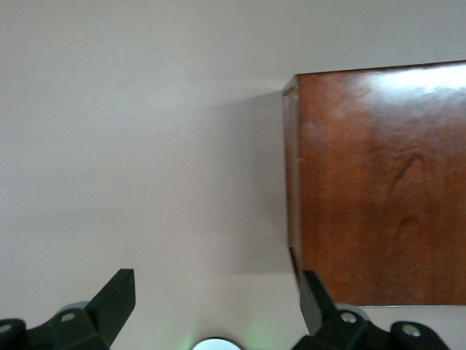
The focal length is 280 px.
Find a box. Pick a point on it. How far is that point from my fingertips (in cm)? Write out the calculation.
Where the fingertips would meet: at (217, 284), depth ≈ 16.4 cm
Box: at (379, 181), depth ≈ 38.4 cm
Forward = object depth − fingertip depth = 38.4 − 16.4 = 22.0 cm
Right of the fingertips ≈ 20.8 cm
Down from the fingertips ≈ -5.7 cm
Total distance = √(forward² + right² + down²) = √(22.0² + 20.8² + (-5.7)²) = 30.8 cm
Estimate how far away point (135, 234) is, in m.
0.658
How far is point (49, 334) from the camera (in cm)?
10.0
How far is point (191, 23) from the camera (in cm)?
55.7
